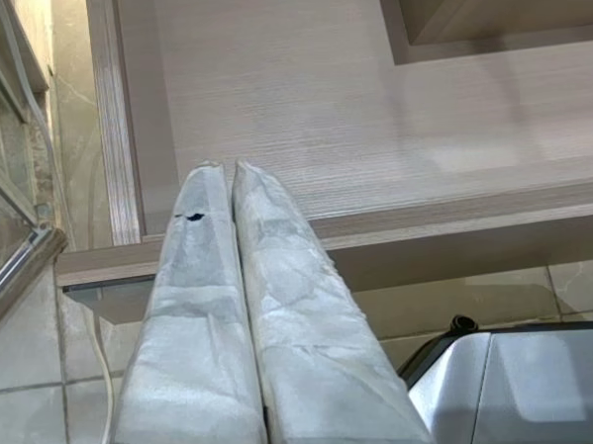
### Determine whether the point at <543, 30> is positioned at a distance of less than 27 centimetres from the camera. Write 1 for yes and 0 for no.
0

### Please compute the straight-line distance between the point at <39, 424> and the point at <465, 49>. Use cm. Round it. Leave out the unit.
55

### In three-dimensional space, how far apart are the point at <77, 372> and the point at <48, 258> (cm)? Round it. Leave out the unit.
13

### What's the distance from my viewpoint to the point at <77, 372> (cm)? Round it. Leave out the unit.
66

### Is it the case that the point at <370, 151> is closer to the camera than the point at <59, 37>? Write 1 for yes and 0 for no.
1

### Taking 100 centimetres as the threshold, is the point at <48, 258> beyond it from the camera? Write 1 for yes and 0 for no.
0

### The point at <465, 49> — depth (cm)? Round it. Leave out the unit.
59

